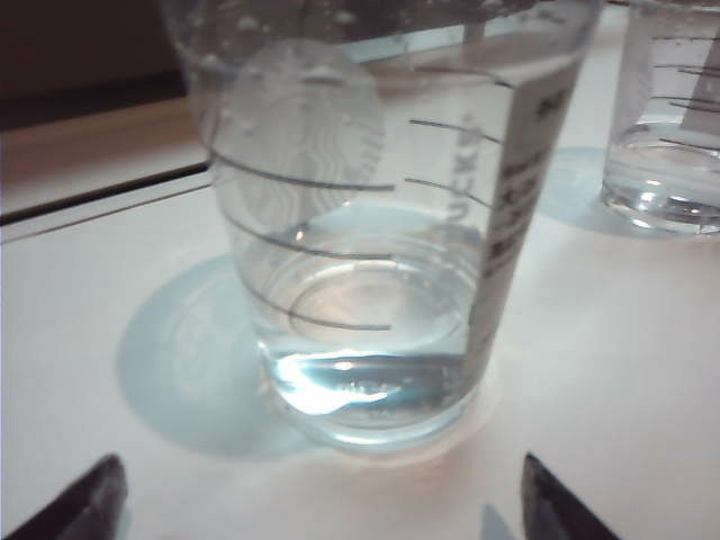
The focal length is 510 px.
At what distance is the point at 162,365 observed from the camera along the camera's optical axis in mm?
159

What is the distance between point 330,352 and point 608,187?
0.512 ft

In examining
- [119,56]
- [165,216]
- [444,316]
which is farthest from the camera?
[119,56]

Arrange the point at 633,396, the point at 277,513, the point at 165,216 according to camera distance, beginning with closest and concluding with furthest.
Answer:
the point at 277,513
the point at 633,396
the point at 165,216

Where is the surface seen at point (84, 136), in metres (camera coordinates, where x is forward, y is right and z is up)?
(0.323, -0.179, 0.085)

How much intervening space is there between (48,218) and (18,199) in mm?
32

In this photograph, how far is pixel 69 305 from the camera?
0.184 meters

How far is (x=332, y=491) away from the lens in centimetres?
12.4

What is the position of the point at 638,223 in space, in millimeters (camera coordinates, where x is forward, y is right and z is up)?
(225, 118, 21)

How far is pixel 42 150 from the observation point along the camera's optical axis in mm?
305

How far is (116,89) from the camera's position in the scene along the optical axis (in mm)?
365

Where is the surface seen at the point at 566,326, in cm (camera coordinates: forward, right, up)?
(17.4, 6.7, -1.9)

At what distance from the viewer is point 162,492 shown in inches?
4.88

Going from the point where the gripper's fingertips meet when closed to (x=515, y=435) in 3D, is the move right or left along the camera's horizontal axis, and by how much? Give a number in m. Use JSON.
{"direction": "right", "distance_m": 0.048}

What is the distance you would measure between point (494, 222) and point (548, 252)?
2.9 cm

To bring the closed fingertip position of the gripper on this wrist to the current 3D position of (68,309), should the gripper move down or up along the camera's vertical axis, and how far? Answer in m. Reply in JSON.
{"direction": "up", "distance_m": 0.024}

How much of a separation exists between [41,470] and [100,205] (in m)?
0.152

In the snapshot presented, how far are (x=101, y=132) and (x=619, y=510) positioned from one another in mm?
344

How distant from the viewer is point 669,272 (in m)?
0.200

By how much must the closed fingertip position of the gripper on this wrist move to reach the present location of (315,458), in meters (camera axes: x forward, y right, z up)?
(0.037, -0.005, -0.010)

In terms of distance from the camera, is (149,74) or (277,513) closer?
(277,513)

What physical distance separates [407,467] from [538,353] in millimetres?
60

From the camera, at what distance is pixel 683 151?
0.205 m

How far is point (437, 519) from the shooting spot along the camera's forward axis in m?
0.118

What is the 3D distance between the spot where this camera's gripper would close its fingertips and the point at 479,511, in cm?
4.7

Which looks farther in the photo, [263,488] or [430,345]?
[430,345]

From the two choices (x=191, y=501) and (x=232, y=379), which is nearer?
(x=191, y=501)
